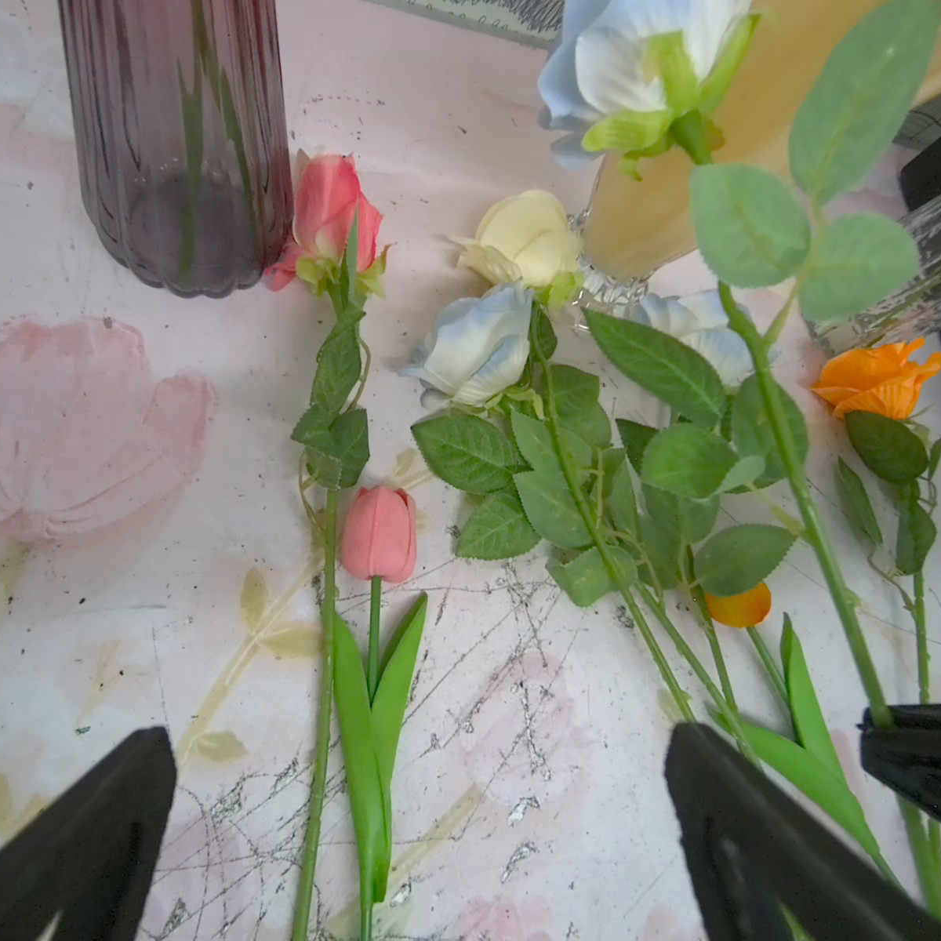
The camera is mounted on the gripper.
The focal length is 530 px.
Does moving the purple vase to the image centre require decreasing its x-coordinate? no
To put the purple vase at the image centre by turning the camera, should the camera turn left or right? left
